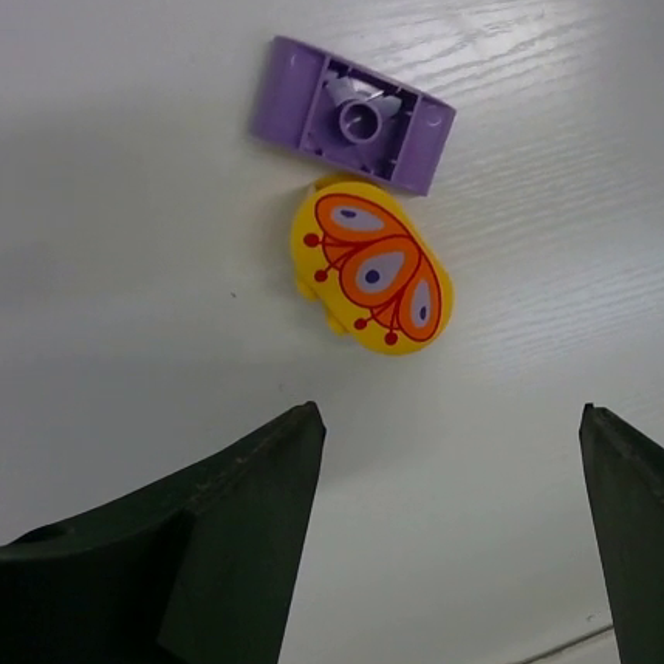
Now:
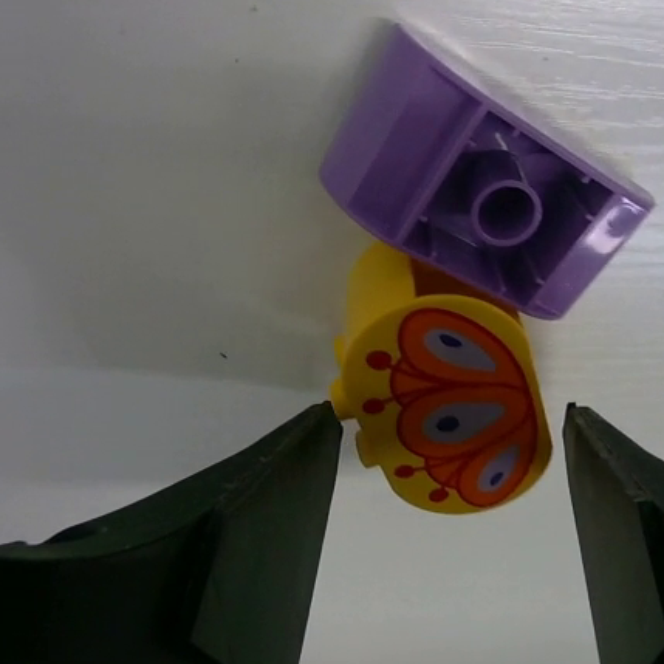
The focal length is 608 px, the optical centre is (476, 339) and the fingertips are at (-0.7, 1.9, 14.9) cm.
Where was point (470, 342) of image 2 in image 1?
[360, 210]
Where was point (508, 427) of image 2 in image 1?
[413, 267]
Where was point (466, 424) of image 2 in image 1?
[384, 273]
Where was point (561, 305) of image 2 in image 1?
[420, 181]
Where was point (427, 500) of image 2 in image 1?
[386, 345]
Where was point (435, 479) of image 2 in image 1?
[383, 324]
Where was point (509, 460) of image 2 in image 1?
[425, 294]
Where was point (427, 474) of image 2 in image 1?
[376, 321]
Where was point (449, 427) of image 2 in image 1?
[374, 279]
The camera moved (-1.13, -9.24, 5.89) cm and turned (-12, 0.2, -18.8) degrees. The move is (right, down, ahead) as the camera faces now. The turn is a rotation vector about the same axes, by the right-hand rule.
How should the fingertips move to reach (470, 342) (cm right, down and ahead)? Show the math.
Match in image 1: (360, 210)
Lens distortion: small
Without the rotation = (360, 210) rotated by (12, -0.2, 18.8) degrees = (422, 36)
Shift in y = 36 - 342 = -306 px
Pixels from centre = 36 - 339 = -303 px
Depth = (focal length · move down - pixels from centre · move ahead) / shift = (608 · (-9.24) - (-303) · 5.89) / (-306) = (-5617.92 - (-1784.67)) / (-306) = -3833.25 / (-306) = 12.5 cm
Right of the camera = (x - centre x) · depth / focal length = (470 - 476) · 12.5 / 608 = -0.1 cm
Down from the camera = (y - centre y) · depth / focal length = (342 - 339) · 12.5 / 608 = 0.1 cm
From the fingertips = (right, down, depth) - fingertips = (-0.1, 0.1, 12.5) - (-0.7, 1.9, 14.9) = (0.6, -1.8, -2.4) cm
Would closing now pinch that exact spot? no
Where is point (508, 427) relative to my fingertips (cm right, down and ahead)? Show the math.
Match in image 1: (413, 267)
Lens distortion: small
Without the rotation = (413, 267) rotated by (12, -0.2, 18.8) degrees = (457, 117)
Shift in y = 117 - 427 = -310 px
Pixels from centre = 117 - 339 = -222 px
Depth = (focal length · move down - pixels from centre · move ahead) / shift = (608 · (-9.24) - (-222) · 5.89) / (-310) = (-5617.92 - (-1307.58)) / (-310) = -4310.34 / (-310) = 13.9 cm
Right of the camera = (x - centre x) · depth / focal length = (508 - 476) · 13.9 / 608 = 0.7 cm
Down from the camera = (y - centre y) · depth / focal length = (427 - 339) · 13.9 / 608 = 2.0 cm
From the fingertips = (right, down, depth) - fingertips = (0.7, 2.0, 13.9) - (-0.7, 1.9, 14.9) = (1.4, 0.1, -1.0) cm
Would closing now pinch that exact spot? yes
